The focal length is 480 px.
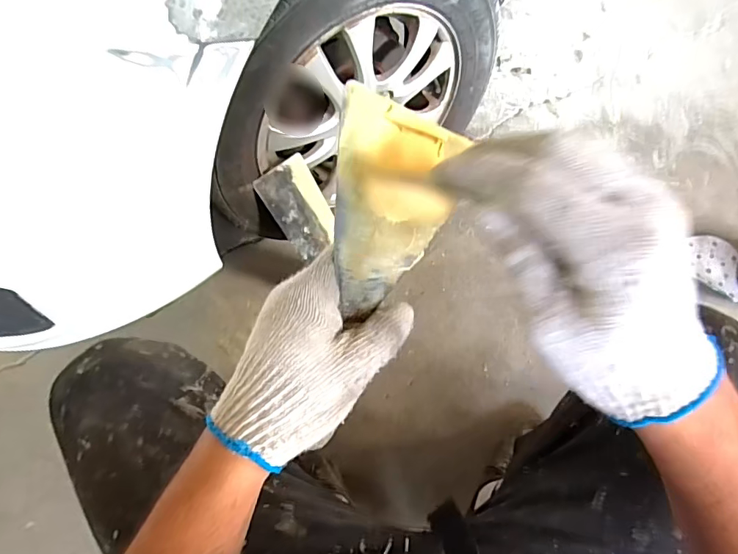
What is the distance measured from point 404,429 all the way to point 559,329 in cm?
68.1

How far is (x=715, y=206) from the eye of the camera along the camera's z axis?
2.999ft

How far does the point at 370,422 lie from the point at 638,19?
120.4cm

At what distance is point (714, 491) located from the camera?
0.21 metres

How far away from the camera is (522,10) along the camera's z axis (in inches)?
49.19

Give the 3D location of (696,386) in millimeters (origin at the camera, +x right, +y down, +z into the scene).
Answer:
(140, 47, 197)

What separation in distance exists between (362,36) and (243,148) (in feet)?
0.73

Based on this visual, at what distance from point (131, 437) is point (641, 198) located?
45.6 cm

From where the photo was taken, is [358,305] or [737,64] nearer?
[358,305]

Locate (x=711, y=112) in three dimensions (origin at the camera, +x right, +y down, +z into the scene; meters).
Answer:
(0.789, -0.379, 1.058)

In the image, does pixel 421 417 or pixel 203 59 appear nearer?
pixel 203 59

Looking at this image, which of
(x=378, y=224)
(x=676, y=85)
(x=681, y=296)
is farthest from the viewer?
(x=676, y=85)

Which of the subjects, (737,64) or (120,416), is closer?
(120,416)

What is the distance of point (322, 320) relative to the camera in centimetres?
25.7

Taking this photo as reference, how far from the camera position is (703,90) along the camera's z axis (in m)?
1.08

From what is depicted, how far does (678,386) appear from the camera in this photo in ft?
0.64

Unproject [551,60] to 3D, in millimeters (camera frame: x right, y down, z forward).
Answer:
(454, -536, 1159)

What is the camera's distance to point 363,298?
287 millimetres

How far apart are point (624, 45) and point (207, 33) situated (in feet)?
3.68

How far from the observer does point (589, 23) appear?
120.5cm

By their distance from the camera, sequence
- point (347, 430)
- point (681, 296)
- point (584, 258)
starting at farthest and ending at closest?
point (347, 430), point (681, 296), point (584, 258)

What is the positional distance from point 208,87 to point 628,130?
954 millimetres

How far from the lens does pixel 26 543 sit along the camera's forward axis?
0.86 meters
